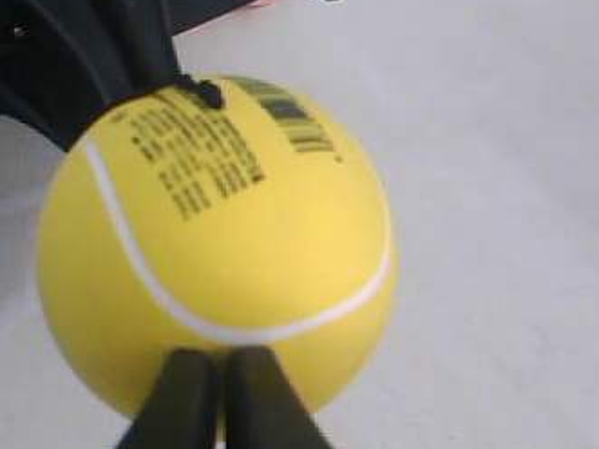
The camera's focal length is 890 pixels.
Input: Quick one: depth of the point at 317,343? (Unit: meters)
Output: It's about 0.120 meters away.
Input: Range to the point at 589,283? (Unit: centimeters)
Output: The camera is 39.1 centimeters from the point at 589,283.
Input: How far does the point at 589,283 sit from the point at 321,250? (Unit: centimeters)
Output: About 29.6 centimeters apart.
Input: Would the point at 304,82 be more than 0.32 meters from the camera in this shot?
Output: yes
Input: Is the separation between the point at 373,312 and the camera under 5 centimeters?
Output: no
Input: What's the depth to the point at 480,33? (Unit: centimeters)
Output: Somewhere near 61.5 centimeters.
